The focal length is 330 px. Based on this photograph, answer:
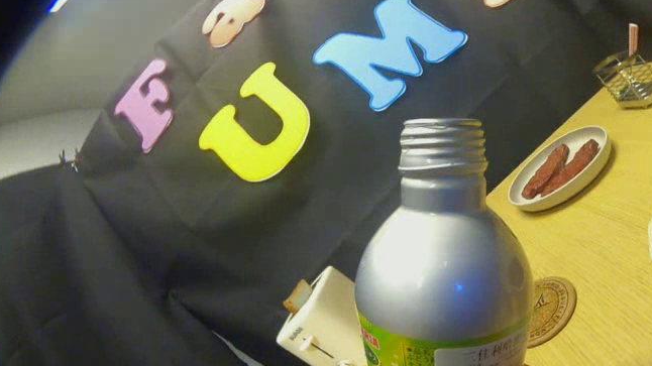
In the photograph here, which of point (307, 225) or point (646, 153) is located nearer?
point (646, 153)

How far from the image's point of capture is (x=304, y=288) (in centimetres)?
56.6

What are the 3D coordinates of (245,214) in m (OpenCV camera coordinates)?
(-0.215, 0.084, 0.859)

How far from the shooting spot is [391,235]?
95mm

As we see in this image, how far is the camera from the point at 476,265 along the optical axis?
0.078m

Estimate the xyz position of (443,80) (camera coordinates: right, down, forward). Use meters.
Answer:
(0.267, -0.305, 0.760)

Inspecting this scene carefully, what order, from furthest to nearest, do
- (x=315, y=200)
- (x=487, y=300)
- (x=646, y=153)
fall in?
(x=315, y=200) > (x=646, y=153) > (x=487, y=300)

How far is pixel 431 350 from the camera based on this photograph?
0.251 feet

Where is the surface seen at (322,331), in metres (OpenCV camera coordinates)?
(-0.019, 0.253, 0.461)

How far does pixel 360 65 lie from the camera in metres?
0.806

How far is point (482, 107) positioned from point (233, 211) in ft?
2.297

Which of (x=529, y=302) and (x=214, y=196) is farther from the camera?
(x=214, y=196)

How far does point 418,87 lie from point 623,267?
683 millimetres

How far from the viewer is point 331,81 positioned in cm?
82.1

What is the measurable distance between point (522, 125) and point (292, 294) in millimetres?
691

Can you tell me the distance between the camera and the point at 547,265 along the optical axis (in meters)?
0.299

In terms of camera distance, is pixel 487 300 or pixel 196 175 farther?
pixel 196 175

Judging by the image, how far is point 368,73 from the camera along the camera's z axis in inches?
31.52

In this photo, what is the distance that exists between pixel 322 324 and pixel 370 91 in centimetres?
61.4

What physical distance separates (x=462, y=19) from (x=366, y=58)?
28.7 cm

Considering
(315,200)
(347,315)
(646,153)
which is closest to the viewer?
(646,153)

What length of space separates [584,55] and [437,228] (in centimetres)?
98.6

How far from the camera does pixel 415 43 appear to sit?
0.777 meters
